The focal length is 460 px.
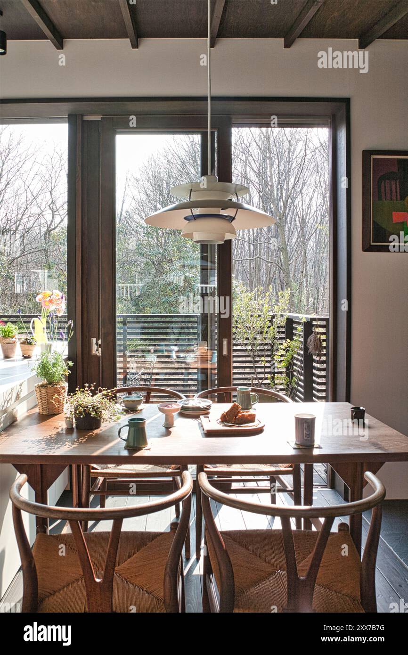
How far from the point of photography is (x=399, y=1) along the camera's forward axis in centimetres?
262

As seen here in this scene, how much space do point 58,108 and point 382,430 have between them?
279cm

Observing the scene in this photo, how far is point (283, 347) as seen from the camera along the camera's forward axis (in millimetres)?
3875

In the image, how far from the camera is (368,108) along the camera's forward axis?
10.0 ft

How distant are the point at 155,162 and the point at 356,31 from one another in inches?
60.2

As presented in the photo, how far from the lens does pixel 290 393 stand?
3900 mm

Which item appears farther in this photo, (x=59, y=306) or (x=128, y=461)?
(x=59, y=306)

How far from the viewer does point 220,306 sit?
314 cm

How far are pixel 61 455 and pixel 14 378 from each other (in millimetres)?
801

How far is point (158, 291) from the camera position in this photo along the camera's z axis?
124 inches

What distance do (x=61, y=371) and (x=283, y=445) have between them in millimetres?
1140

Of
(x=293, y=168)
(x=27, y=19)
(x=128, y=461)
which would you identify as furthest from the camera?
(x=293, y=168)

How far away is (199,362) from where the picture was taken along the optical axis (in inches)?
126

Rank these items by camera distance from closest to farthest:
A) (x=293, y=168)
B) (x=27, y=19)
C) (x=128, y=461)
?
(x=128, y=461)
(x=27, y=19)
(x=293, y=168)

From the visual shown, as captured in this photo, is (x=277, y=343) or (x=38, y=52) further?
(x=277, y=343)

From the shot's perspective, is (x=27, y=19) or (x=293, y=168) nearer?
(x=27, y=19)

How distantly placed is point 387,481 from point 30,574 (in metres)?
2.47

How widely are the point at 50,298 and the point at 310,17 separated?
225 cm

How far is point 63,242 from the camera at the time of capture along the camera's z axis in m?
3.15

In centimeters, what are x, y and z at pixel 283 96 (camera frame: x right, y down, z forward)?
(52, -152, 302)

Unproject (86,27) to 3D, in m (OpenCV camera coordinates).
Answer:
(-0.74, -1.88, 2.87)
